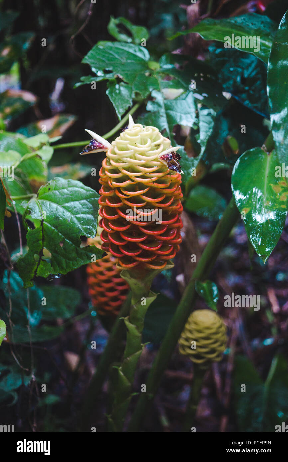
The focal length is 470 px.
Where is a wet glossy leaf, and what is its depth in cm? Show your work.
Pixel: (59, 229)
Endpoints: (30, 286), (78, 181)
Span in pixels = √((78 - 30)² + (286 - 181)²) = 115 px
Physical span ≈ 13.1 cm
Depth = focal length · physical span / span in pixels = 470 · 13.1 / 115 = 53.5 cm
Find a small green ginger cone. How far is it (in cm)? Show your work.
Pixel: (203, 337)
Endpoints: (200, 368), (207, 309)
Span in pixels = √((207 - 200)² + (368 - 309)²) = 59 px
Physical span ≈ 8.2 cm
Depth = focal length · physical span / span in pixels = 470 · 8.2 / 59 = 65.3 cm
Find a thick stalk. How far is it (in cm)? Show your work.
Pixel: (183, 312)
Endpoints: (130, 430), (233, 199)
Span in pixels = √((233 - 130)² + (430 - 199)²) = 253 px
Physical span ≈ 33.2 cm
Depth = focal length · physical span / span in pixels = 470 · 33.2 / 253 = 61.7 cm
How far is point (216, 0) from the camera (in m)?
0.708
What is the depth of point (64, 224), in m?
0.529
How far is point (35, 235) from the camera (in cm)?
53.3
